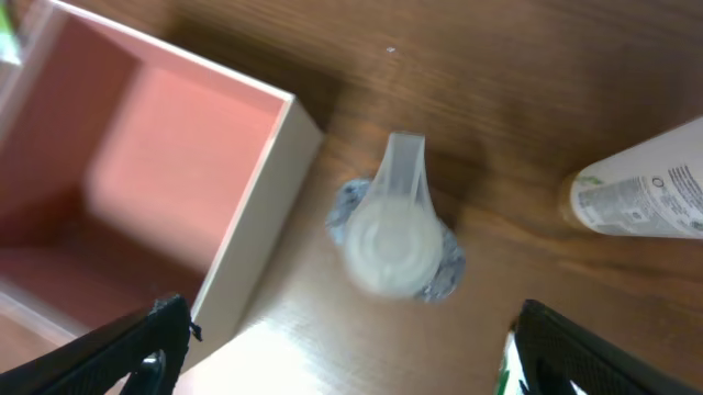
From where this photo was taken, how far away is pixel 666,320?
Options: 17.1 inches | 5.9 inches | 10.0 inches
10.0 inches
From where this photo was taken, how far away is pixel 356,153?
Options: 28.5 inches | 11.5 inches | 18.1 inches | 7.3 inches
11.5 inches
From where this photo was taken, how far away is pixel 265,348?
Options: 5.7 inches | 11.3 inches | 22.3 inches
11.3 inches
From where this photo was taken, how far away is pixel 605,285?
Options: 10.3 inches | 43.7 inches | 21.2 inches | 90.1 inches
10.3 inches
